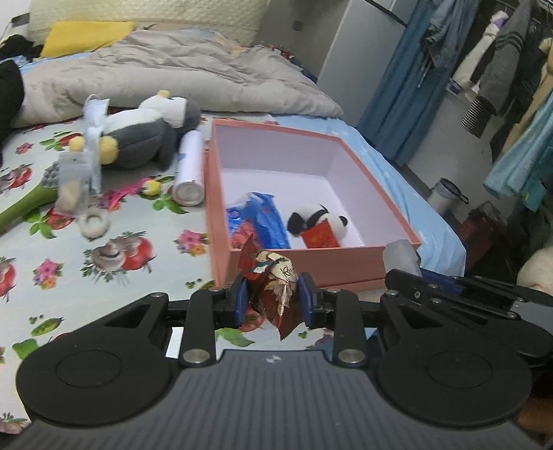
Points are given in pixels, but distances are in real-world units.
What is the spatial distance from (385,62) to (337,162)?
209.7cm

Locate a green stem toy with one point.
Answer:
[19,210]

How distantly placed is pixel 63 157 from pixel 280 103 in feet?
2.351

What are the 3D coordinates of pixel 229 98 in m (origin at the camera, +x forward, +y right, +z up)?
(0.742, -0.144, 0.391)

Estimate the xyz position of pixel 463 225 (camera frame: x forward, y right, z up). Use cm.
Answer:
(143.2, 124.5, -1.4)

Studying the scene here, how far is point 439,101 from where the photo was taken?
181.8cm

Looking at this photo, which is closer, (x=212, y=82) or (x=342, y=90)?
(x=212, y=82)

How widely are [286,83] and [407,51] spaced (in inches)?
68.41

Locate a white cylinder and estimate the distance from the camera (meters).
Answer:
(188,171), 0.453 meters

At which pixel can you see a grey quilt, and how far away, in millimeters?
(188,77), 674 millimeters

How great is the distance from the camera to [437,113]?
1.898 metres

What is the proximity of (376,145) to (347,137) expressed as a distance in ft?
5.298

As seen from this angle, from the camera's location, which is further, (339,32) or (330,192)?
(339,32)

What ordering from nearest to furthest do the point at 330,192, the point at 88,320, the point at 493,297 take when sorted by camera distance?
1. the point at 493,297
2. the point at 88,320
3. the point at 330,192

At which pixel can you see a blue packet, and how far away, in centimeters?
(265,220), 40.2 centimeters

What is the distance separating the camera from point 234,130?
52.2cm

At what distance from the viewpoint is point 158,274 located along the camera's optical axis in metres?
0.356

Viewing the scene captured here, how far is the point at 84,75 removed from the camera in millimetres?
536

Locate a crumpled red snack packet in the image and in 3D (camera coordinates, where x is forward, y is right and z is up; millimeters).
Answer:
[273,287], at (131, -1, -32)

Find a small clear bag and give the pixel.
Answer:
(73,182)

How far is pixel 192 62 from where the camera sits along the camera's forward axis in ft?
2.735

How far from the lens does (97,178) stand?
358 mm

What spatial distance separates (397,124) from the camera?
2.113 meters
